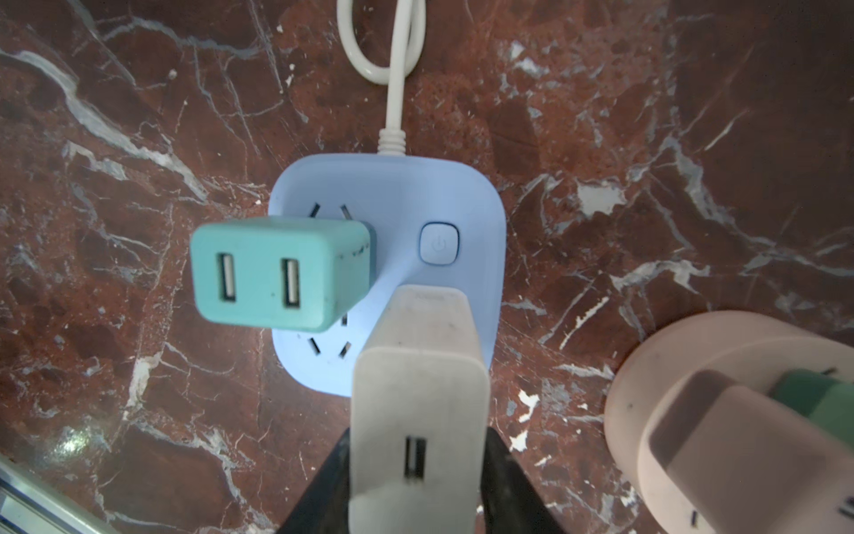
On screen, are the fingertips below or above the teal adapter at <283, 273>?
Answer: below
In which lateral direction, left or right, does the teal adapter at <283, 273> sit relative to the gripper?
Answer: left
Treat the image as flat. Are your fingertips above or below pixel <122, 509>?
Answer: above
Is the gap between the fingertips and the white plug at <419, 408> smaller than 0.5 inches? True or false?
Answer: false
